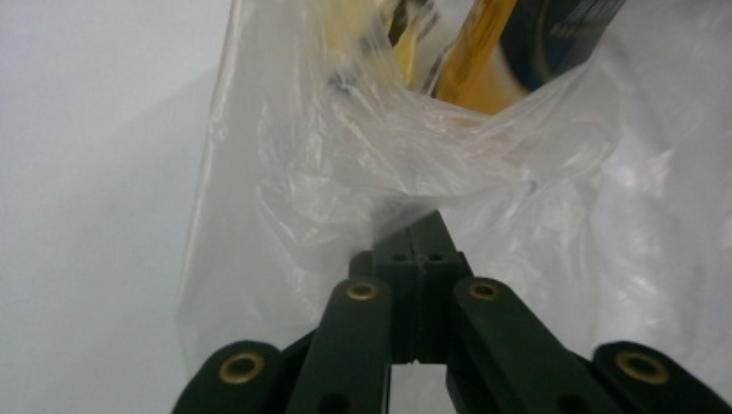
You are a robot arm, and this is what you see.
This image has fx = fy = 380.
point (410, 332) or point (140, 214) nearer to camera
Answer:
point (410, 332)
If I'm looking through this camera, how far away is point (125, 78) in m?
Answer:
0.19m
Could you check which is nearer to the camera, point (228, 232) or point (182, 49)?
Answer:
point (228, 232)
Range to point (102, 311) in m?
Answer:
0.13m
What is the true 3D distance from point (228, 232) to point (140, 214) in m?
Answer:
0.04m
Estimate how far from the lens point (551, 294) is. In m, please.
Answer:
0.15m
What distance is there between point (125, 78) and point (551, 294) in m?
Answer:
0.23m
